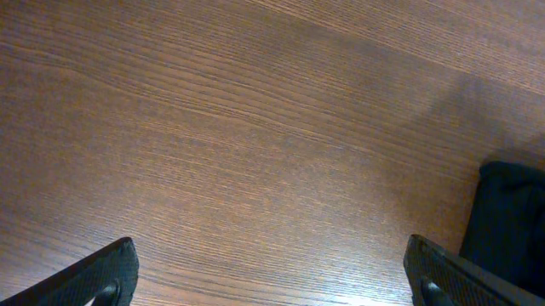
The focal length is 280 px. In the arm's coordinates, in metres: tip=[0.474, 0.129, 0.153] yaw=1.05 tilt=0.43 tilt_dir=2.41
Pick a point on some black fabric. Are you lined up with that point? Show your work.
Black fabric: pixel (504, 239)
Going straight down, the gripper lands at: (254, 184)
Gap right in the image ≈ 0.250 m
Gap up in the image ≈ -0.055 m
Image right, in the arm's axes = (cos(yaw), sin(yaw)) = (cos(1.05), sin(1.05)) = (0.498, 0.867)
Image up, in the arm's axes = (-sin(yaw), cos(yaw)) = (-0.867, 0.498)
Move = gap right × image right + gap up × image up = 0.250 × (0.498, 0.867) + (-0.055) × (-0.867, 0.498) = (0.172, 0.189) m
Goal = tip + move = (0.474, 0.129) + (0.172, 0.189) = (0.646, 0.318) m
Length of the move = √(0.172² + 0.189²) = 0.256 m
Lined up (within 0.02 m)? 0.256 ≥ 0.02, so no
